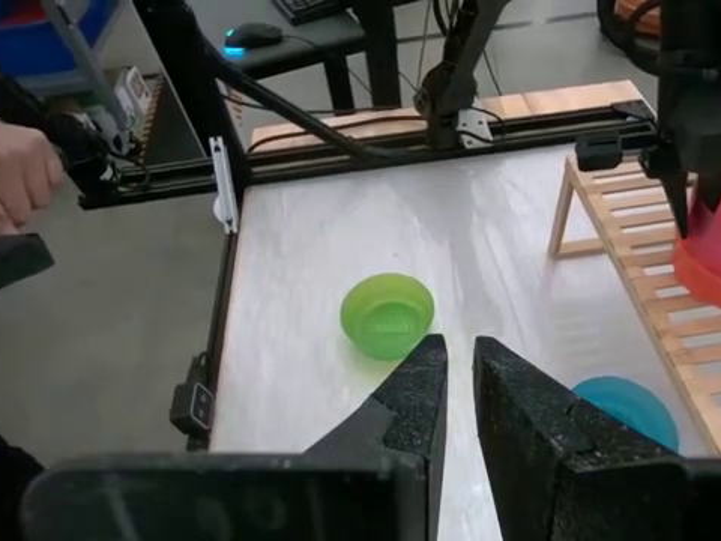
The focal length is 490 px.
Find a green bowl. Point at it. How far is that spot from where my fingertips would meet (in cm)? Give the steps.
Where the fingertips would meet: at (465, 356), depth ≈ 10.9 cm
Green bowl: at (388, 302), depth ≈ 68.6 cm
Ahead = object depth - fingertip depth = 68.6 - 10.9 = 57.7 cm
Right of the fingertips ≈ -5.3 cm
Down from the fingertips ≈ 2.3 cm
Distance = √(ahead² + right² + down²) = √(57.7² + (-5.3)² + 2.3²) = 58.0 cm
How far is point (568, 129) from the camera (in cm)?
92.2
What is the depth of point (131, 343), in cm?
183.5
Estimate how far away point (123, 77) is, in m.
2.76
